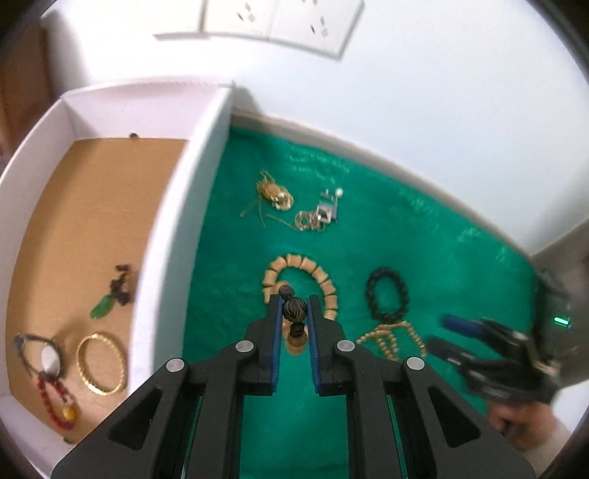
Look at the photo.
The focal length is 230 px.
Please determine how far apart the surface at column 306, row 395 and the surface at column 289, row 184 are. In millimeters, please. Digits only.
262

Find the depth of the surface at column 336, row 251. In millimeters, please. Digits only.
282

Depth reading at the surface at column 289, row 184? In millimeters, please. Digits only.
304

